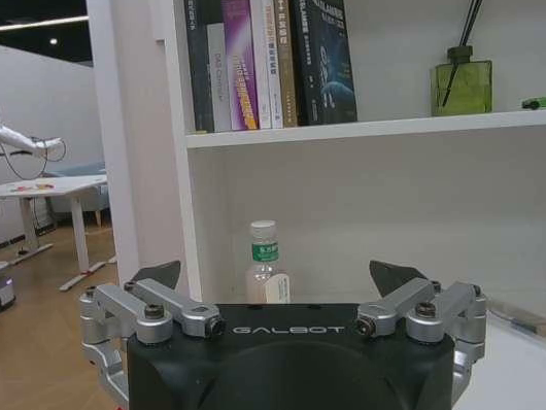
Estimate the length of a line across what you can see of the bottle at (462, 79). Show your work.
Physical span ~ 9.6 cm
Edge pixels: (432, 81), (491, 79)
Span in pixels = sqrt((491 - 432)**2 + (81 - 79)**2) = 59 px
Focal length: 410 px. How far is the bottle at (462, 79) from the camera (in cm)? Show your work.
Distance = focal length * physical span / span in pixels = 410 * 9.6 / 59 = 66.7 cm
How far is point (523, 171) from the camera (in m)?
0.738
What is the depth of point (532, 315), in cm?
64.4
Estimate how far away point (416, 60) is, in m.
0.739
